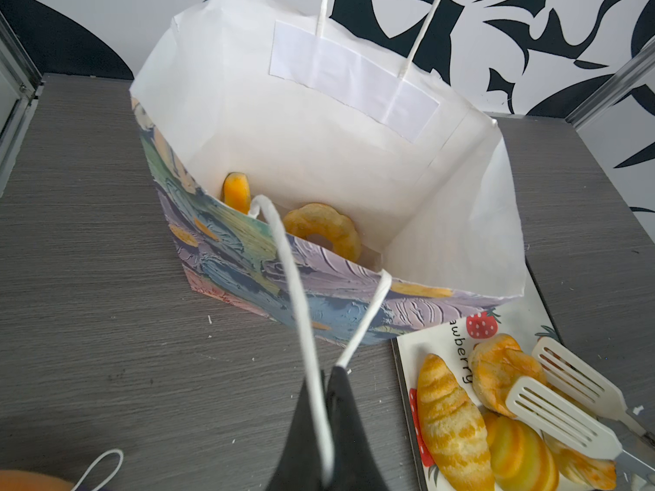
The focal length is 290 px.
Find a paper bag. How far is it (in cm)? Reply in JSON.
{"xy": [279, 104], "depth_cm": 26.0}
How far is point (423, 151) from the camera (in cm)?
24.8
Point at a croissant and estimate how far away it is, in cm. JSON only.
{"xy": [452, 425], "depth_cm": 30.8}
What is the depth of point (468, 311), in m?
0.169
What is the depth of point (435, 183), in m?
0.263
